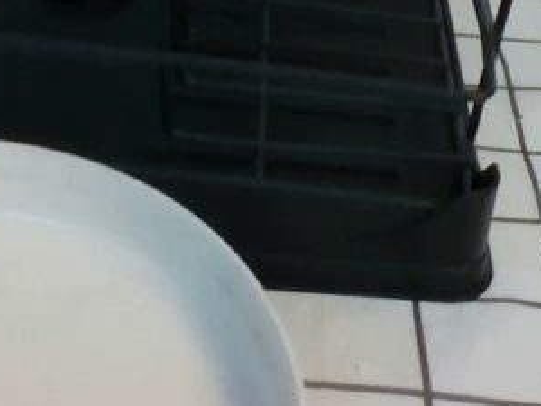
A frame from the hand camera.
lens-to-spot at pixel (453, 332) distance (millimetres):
341
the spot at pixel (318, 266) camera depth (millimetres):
344
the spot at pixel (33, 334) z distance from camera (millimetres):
315
